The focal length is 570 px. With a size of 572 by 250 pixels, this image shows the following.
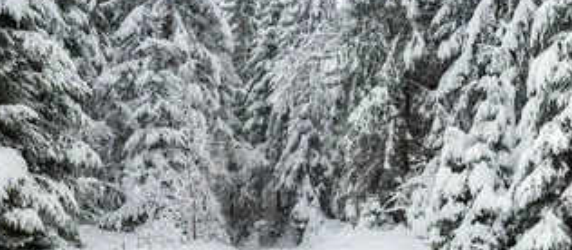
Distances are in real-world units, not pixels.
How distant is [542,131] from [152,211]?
1270 centimetres

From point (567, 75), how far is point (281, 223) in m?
20.8

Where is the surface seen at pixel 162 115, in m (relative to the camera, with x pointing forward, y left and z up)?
(19.59, 3.97, 0.31)

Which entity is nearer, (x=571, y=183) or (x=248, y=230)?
(x=571, y=183)

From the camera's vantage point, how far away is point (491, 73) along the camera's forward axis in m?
11.1

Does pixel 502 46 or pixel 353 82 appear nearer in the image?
pixel 502 46

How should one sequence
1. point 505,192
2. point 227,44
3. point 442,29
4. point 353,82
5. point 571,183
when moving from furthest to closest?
point 227,44, point 353,82, point 442,29, point 505,192, point 571,183

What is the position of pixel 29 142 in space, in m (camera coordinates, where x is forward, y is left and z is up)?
(12.02, 4.90, -0.35)

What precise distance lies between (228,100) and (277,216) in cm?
673

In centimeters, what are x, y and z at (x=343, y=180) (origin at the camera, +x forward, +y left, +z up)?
(1945, -198, -190)

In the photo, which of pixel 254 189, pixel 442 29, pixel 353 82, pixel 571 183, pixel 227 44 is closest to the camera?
pixel 571 183

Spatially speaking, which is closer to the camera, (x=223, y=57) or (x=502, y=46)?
(x=502, y=46)

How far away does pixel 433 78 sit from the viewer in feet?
58.1

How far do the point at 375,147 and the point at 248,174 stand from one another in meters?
9.19

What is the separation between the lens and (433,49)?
16968 millimetres

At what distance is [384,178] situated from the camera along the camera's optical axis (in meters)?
17.6

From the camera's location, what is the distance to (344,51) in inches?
693

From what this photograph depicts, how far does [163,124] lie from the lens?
19.7 m

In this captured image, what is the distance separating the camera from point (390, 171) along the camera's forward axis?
1732cm

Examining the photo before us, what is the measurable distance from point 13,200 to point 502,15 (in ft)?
36.0

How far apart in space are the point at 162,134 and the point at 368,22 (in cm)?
766

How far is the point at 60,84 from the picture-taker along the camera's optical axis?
12.2m

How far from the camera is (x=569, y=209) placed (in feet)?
27.5
